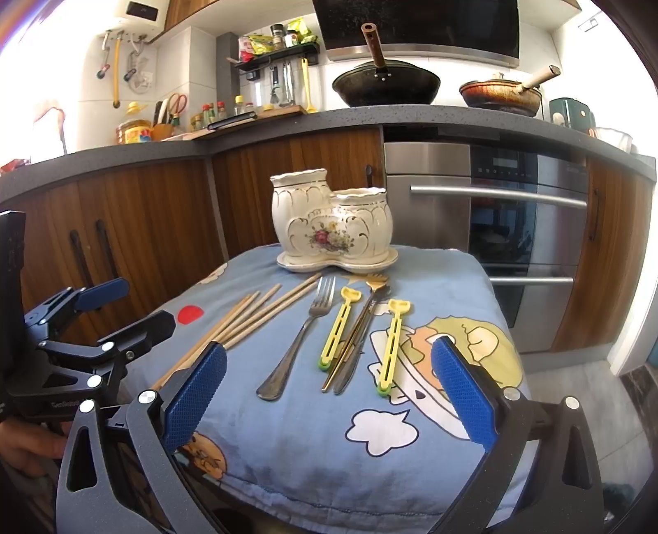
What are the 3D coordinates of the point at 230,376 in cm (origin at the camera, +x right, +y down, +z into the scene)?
(-8.6, 9.1, 19.4)

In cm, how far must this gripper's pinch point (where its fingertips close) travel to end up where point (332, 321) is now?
13.5

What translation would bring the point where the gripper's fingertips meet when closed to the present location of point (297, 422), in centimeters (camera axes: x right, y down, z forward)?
(-2.3, 6.7, 2.1)

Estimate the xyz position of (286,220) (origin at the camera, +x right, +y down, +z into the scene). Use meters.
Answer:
(-0.059, -0.069, 0.339)

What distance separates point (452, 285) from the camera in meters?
0.305

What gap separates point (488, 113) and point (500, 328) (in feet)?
1.534

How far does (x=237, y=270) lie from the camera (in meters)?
0.411

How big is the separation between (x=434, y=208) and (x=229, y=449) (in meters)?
0.573

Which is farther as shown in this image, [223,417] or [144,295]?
[144,295]

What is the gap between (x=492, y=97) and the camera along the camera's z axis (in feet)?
1.740

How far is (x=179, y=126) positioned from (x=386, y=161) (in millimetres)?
886

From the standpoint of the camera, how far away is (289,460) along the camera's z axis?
123 millimetres

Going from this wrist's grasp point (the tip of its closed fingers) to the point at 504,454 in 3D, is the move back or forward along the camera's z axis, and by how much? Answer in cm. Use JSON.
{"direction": "back", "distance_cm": 9.1}

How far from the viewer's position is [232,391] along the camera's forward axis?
0.584ft

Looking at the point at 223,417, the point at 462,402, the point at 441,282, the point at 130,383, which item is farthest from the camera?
the point at 441,282

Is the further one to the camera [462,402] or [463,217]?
[463,217]

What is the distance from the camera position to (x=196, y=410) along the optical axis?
0.242ft

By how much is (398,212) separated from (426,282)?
0.942 feet

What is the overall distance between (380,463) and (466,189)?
1.696 ft

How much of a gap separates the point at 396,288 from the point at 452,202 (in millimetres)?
333

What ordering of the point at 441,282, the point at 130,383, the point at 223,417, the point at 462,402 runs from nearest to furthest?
1. the point at 462,402
2. the point at 223,417
3. the point at 130,383
4. the point at 441,282

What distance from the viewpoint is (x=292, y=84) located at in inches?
35.85

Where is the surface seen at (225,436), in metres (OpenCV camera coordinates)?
(-0.072, 0.114, 0.137)

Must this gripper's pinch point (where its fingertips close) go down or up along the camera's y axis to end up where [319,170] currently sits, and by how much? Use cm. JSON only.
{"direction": "up", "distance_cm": 17.6}

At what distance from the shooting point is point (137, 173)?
0.394 m

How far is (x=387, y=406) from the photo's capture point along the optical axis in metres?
0.156

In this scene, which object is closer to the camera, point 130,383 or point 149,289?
point 130,383
